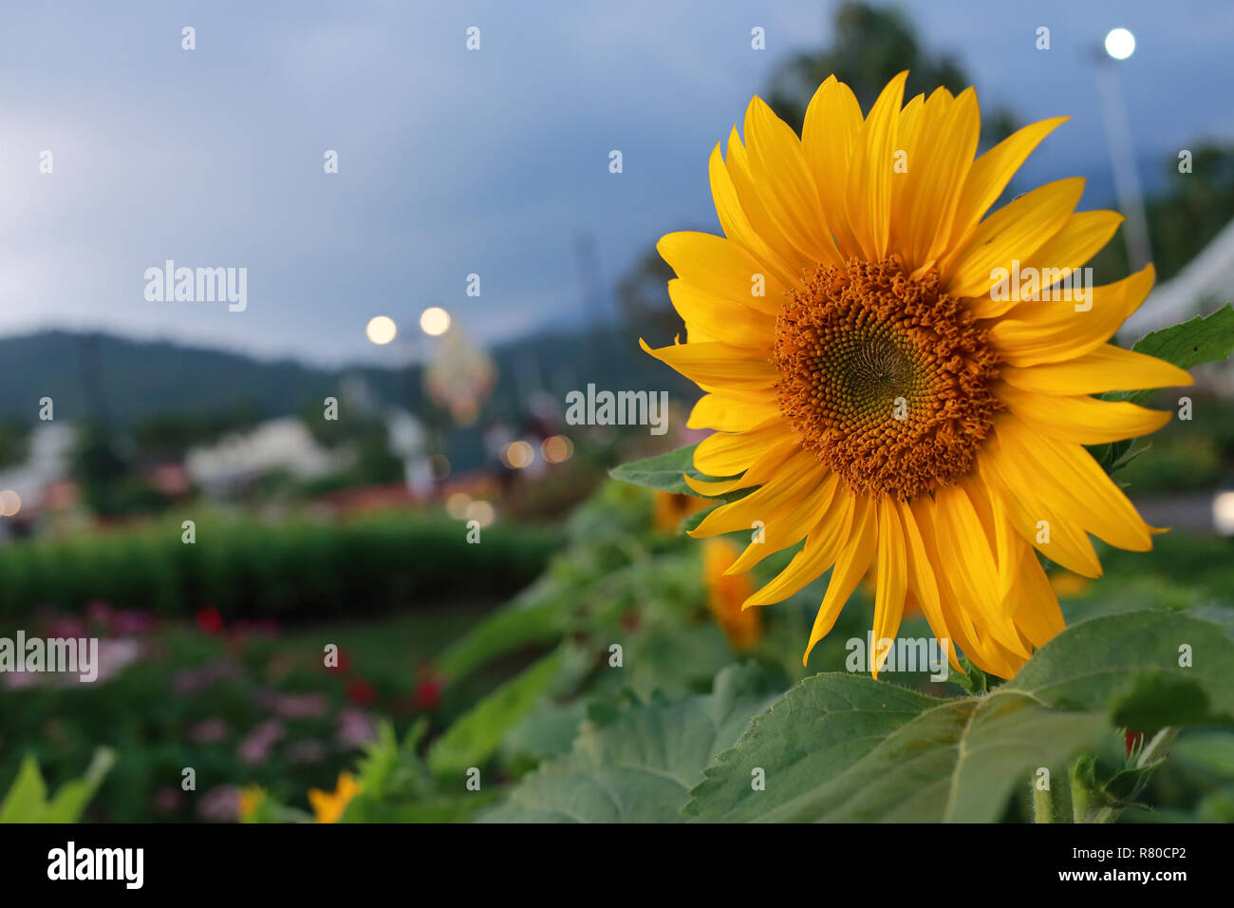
the yellow sunflower petal @ (1097, 373) end-to-end length (metres): 0.05
breadth of the sunflower @ (908, 369) (metres): 0.18
breadth of the sunflower center disk (metres): 0.07
